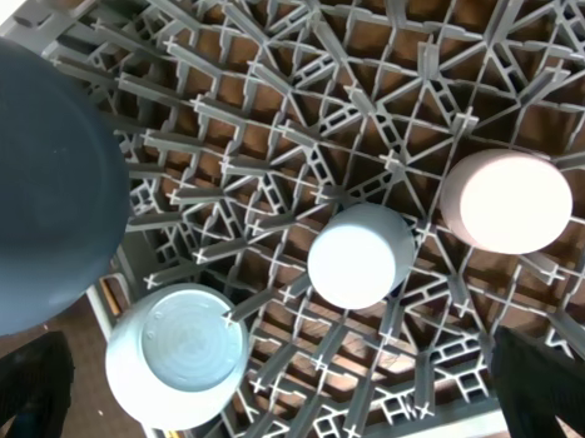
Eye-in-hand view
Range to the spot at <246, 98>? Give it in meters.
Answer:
0.376 m
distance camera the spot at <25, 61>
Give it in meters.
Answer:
0.213 m
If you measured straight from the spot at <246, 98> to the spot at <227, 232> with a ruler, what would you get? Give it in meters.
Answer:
0.128 m
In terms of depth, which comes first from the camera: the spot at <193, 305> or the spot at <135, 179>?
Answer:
the spot at <193, 305>
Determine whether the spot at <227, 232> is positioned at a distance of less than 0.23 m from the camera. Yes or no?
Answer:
no
